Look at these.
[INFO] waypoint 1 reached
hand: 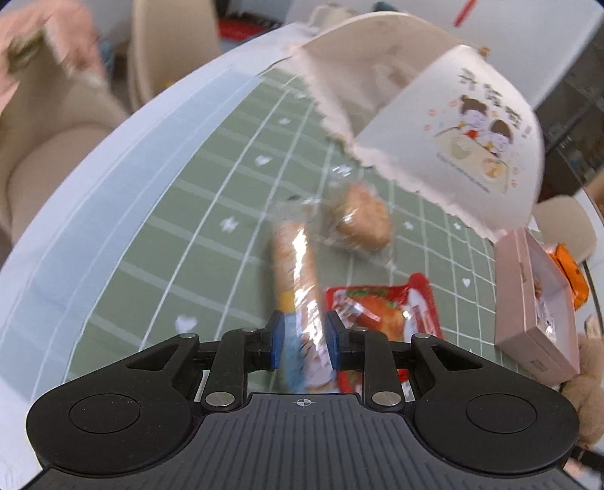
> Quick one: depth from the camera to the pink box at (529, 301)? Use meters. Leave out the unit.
0.267
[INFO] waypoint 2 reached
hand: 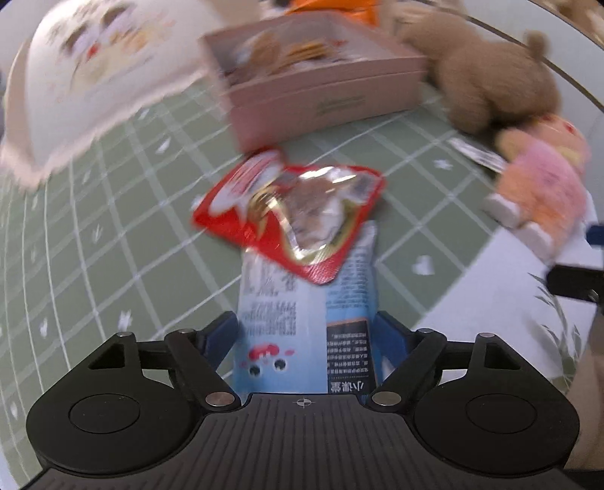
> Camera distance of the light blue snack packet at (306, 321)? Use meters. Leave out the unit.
0.141
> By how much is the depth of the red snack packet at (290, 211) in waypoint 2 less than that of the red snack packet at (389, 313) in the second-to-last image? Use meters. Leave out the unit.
0.056
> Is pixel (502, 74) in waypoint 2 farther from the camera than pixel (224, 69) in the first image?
No.
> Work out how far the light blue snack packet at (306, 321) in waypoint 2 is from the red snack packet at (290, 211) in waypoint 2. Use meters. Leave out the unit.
0.069
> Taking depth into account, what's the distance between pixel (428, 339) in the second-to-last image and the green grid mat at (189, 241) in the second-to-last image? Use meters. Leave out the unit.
0.197
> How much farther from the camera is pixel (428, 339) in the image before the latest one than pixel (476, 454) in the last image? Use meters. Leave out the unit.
0.053
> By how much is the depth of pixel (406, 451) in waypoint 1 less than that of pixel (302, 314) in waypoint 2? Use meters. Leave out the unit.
0.100
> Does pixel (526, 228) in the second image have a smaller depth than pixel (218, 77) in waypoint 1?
Yes.
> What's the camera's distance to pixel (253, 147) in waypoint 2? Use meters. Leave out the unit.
0.235
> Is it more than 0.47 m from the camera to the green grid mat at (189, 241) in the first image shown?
No.
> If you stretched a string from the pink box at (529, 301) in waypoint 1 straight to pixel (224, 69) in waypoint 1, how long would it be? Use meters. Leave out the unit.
0.578
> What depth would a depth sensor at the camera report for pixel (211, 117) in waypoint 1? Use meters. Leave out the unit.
0.317
